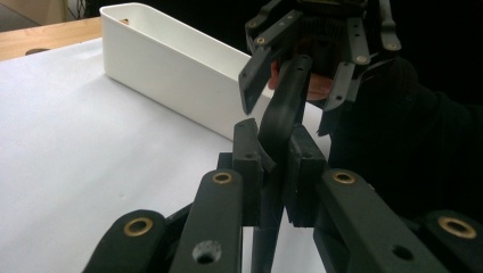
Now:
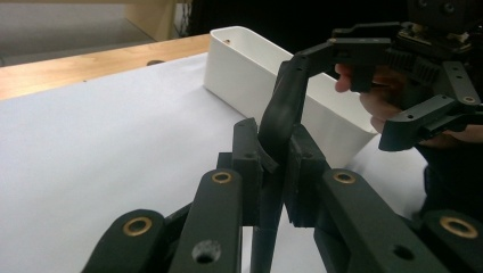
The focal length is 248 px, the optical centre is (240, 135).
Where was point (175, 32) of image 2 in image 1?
[72, 17]
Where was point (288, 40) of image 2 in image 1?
[202, 21]
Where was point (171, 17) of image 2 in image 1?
[62, 0]
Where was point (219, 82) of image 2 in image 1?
[123, 68]
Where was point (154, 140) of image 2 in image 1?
[46, 145]
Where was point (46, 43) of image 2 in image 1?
out of view
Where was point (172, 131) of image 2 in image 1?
[70, 131]
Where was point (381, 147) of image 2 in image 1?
moved
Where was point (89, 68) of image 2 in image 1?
out of view
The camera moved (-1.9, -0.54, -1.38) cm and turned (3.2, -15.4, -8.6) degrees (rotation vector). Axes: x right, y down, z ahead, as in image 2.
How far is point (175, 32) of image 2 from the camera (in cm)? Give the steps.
Match in image 1: (72, 17)
Lens distortion: small
With the camera's turn undone = (72, 17) rotated by (-3.2, 15.4, 8.6) degrees = (173, 30)
Shift in x = 173 - 175 = -2 px, too small to triangulate
Depth by eye ≈ 180.5 cm
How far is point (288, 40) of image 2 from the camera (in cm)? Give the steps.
Match in image 1: (202, 21)
Lens distortion: small
With the camera's turn undone = (202, 21) rotated by (-3.2, 15.4, 8.6) degrees = (285, 38)
Shift in x = 285 - 288 = -3 px, too small to triangulate
Depth by eye ≈ 112.2 cm
